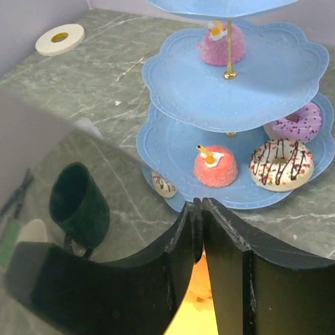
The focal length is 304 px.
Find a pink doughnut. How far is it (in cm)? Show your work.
Position in the image: (300, 123)
Edge pixels: (276, 138), (321, 115)
Apparent size = sqrt((321 - 276)^2 + (138 - 115)^2) = 51 px
True size ≈ 6.3 cm
Distance = focal length * true size / apparent size = 304 * 6.3 / 51 = 37.6 cm
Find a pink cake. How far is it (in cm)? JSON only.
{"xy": [220, 47], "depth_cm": 35.7}
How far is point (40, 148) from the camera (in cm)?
48.7
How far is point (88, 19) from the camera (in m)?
0.768
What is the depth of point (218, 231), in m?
0.104
